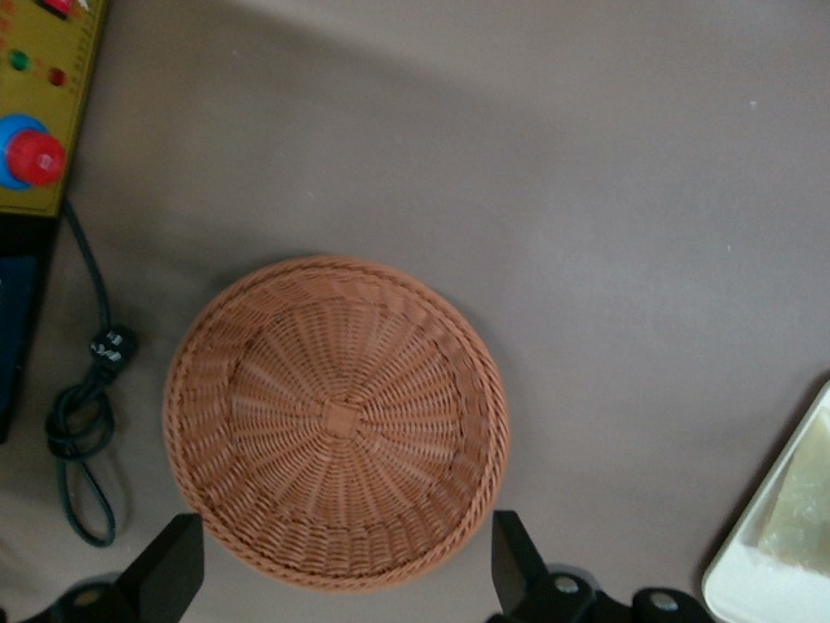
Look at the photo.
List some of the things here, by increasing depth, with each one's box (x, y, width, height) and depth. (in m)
yellow control box: [0, 0, 108, 217], 0.391 m
brown wicker basket: [165, 256, 345, 336], 0.461 m
white tray: [703, 383, 127, 240], 0.468 m

